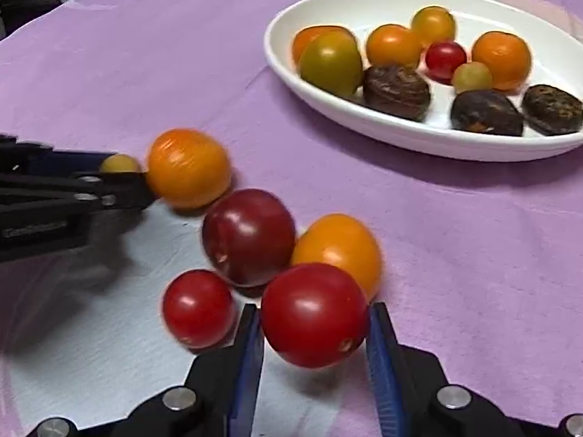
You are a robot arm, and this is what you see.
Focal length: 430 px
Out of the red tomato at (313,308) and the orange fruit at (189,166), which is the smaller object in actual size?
red tomato
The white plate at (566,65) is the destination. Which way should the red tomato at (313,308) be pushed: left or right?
right
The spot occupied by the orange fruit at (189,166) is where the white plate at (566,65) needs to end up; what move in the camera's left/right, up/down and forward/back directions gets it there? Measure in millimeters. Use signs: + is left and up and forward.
[256, -95, -99]
